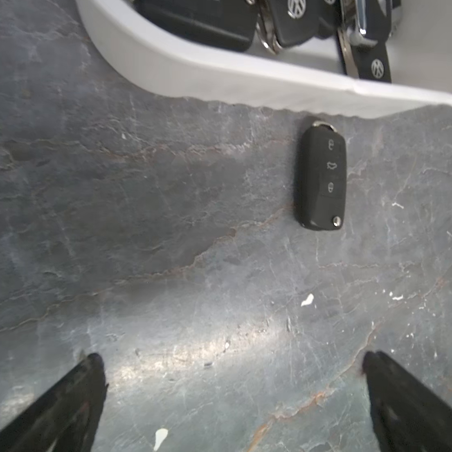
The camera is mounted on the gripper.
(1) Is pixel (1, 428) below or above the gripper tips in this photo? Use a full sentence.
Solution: Pixel (1, 428) appears below the gripper tips in the photo.
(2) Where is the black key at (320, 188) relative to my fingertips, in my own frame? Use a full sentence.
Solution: From the current fingertip position, the black key at (320, 188) is reached by moving 56 millimetres to the right, 19 millimetres up and 101 millimetres forward.
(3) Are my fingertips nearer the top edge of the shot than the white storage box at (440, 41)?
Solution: No.
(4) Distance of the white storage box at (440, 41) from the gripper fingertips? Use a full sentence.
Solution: The distance separating the white storage box from the fingertips is 242 millimetres.
